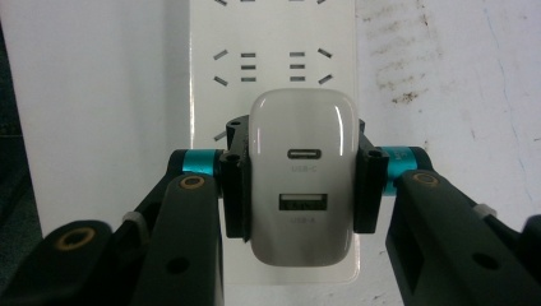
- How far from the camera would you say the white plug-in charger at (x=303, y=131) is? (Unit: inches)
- Approximately 3.6 in.
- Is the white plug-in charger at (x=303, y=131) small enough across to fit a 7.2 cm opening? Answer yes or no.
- Yes
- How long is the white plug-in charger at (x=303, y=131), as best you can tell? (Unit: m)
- 0.061 m end to end.
